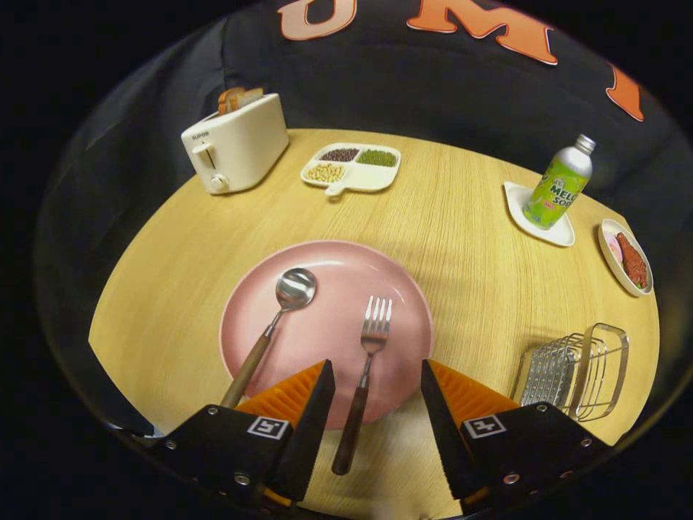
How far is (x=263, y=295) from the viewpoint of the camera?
0.788 ft

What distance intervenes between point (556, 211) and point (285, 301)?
38.7 cm

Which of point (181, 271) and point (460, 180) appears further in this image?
point (460, 180)

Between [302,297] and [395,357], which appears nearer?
[395,357]

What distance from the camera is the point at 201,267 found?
0.942 feet

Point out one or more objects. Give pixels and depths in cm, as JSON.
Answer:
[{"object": "plate", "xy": [336, 263], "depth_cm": 25.9}, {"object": "fork", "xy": [365, 375], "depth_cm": 18.5}]

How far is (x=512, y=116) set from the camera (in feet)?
1.138

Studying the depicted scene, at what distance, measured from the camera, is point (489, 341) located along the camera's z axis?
196mm

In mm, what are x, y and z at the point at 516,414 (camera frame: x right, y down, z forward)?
(62, 68, 52)

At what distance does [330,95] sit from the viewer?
53.2 cm

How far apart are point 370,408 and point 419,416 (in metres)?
0.050

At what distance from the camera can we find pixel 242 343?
0.678 ft

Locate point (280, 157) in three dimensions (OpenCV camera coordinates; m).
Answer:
(-0.144, -0.243, 0.439)

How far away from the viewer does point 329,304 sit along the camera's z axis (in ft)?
0.771

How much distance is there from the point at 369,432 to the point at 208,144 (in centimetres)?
45.2

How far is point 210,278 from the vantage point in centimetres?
27.4

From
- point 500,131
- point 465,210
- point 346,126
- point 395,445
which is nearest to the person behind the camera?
point 395,445

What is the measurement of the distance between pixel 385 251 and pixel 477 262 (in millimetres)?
115
